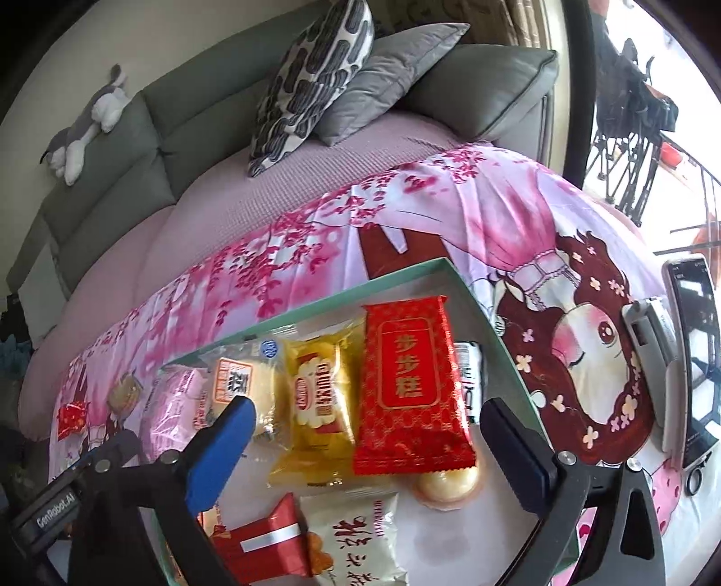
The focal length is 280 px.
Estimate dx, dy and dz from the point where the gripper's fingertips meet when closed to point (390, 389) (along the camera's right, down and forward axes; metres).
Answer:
(0.012, 0.002, 0.017)

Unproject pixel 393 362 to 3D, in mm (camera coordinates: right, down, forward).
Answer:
(16, 25, 157)

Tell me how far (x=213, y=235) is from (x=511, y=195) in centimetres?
44.8

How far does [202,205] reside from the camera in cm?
47.9

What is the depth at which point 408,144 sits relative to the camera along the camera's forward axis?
40.6cm

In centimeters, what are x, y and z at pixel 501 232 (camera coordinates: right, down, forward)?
(13.6, -8.5, 24.5)

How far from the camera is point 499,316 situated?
7.85 inches

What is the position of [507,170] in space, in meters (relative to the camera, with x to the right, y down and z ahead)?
(0.191, -0.198, 0.300)

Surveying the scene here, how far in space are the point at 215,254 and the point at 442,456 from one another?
1.294 feet

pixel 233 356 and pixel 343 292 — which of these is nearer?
pixel 233 356

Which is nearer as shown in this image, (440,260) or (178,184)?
(440,260)

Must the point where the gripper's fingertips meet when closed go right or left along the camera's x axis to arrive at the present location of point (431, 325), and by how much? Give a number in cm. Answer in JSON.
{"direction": "right", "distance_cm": 3.9}

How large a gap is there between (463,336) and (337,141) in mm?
435

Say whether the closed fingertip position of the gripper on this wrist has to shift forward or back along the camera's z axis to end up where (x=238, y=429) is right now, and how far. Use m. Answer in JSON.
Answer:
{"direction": "back", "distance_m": 0.039}

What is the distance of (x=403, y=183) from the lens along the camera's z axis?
332 mm

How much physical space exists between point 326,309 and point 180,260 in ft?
1.173

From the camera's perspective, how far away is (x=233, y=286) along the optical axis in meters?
0.305

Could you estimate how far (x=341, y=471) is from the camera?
0.143 metres

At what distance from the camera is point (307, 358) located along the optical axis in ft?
0.543

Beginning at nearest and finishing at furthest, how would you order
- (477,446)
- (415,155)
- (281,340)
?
(477,446), (281,340), (415,155)

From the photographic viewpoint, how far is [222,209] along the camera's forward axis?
1.415ft

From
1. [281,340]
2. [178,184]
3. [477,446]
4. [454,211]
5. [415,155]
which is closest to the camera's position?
[477,446]

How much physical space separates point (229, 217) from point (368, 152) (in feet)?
0.853

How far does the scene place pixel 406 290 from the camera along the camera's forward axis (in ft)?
0.721

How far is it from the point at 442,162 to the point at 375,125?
21.2 cm

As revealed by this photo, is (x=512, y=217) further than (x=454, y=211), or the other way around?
(x=454, y=211)

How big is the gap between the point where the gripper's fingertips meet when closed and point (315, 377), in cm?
4.0
